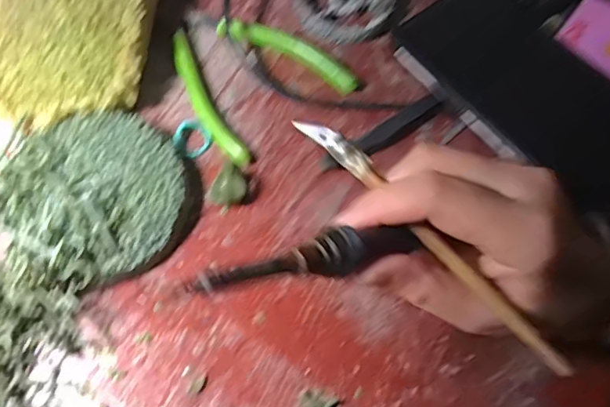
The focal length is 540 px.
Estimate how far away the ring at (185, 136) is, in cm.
34.1
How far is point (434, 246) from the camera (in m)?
0.231
